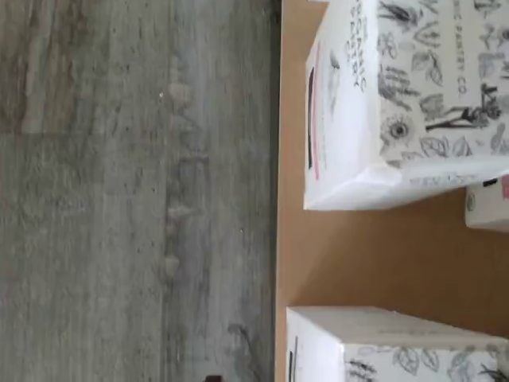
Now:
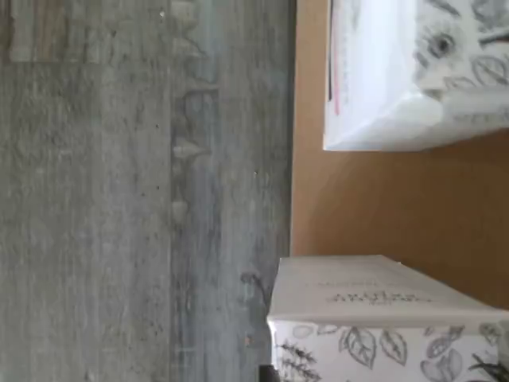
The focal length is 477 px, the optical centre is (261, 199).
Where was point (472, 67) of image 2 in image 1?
[421, 145]
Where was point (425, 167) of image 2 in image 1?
[390, 225]
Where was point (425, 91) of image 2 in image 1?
[387, 161]
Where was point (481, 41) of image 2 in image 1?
[427, 127]
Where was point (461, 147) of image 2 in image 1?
[420, 208]
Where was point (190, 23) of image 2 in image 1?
[186, 102]
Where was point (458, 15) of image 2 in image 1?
[410, 109]
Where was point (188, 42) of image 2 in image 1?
[183, 118]
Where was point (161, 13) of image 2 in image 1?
[161, 94]
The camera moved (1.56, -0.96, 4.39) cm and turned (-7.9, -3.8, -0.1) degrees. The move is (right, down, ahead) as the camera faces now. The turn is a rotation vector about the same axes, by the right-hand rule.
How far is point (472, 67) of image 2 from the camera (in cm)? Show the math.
Same point in image 1: (421, 145)
Lens distortion: small
Without the rotation = (421, 145) rotated by (7.9, 3.8, 0.1) degrees = (462, 75)
Shift in x = 462 - 472 = -10 px
Pixels from centre = 462 - 261 = 201 px
Depth = (focal length · move right - pixels from centre · move ahead) / shift = (477 · 1.56 - 201 · 4.39) / (-10) = (744.12 - 882.39) / (-10) = -138.27 / (-10) = 13.8 cm
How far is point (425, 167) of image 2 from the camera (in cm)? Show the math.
Same point in image 1: (390, 225)
Lens distortion: small
Without the rotation = (390, 225) rotated by (7.9, 3.8, 0.1) degrees = (425, 159)
Shift in y = 159 - 167 = -8 px, too small to triangulate
Estimated depth ≈ 31.8 cm
